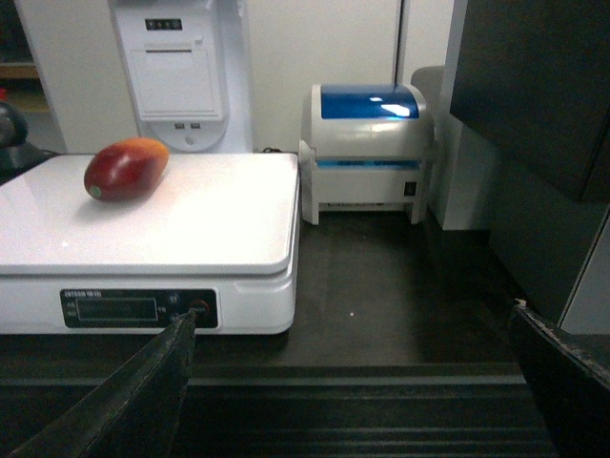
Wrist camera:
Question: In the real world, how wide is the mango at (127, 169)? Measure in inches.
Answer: 3.1 inches

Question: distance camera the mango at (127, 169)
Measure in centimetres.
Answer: 38.3 centimetres

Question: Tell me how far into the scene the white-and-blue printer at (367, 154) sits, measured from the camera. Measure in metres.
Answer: 0.501 metres

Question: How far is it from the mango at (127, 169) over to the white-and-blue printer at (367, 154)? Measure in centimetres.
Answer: 28.6 centimetres

